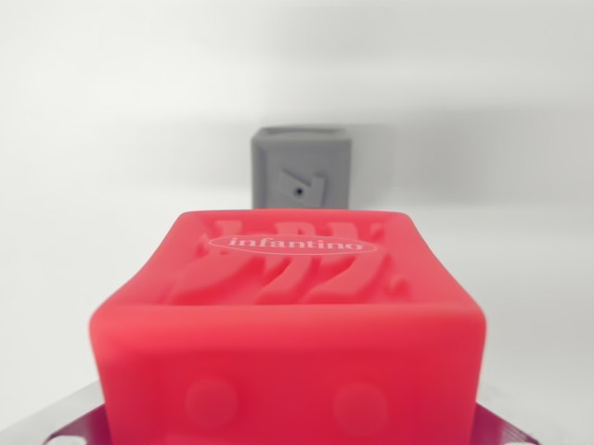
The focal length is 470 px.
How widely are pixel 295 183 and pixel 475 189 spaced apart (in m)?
0.124

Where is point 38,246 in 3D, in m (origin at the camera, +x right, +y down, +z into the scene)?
(-0.180, 0.015, 0.321)

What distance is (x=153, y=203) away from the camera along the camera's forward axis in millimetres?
311

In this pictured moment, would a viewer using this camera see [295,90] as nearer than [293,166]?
No

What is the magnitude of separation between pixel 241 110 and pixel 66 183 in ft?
0.410

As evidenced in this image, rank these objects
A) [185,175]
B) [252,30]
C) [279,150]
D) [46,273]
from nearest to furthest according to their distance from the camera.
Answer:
[279,150] < [252,30] < [185,175] < [46,273]

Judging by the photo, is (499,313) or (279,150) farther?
(499,313)

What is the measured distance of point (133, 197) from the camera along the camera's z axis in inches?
12.19

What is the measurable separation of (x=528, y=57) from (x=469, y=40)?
1.47 inches

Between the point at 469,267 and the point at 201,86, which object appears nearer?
the point at 201,86

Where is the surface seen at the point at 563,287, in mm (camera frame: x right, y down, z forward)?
(176, 43, 321)

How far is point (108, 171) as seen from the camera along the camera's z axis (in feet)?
1.002

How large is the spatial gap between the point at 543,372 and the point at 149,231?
0.965 ft

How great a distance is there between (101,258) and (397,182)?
8.09 inches

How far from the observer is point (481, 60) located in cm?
28.2

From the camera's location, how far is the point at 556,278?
0.319 m

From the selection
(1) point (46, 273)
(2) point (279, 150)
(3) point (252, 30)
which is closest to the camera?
(2) point (279, 150)

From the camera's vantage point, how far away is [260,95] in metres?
0.290

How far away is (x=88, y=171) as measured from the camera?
306 millimetres

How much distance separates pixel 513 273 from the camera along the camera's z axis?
319 mm

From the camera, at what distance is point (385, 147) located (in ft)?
0.977

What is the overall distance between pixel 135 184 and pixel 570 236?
286mm

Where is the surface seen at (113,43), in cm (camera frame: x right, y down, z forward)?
(-11.4, -10.9, 28.4)
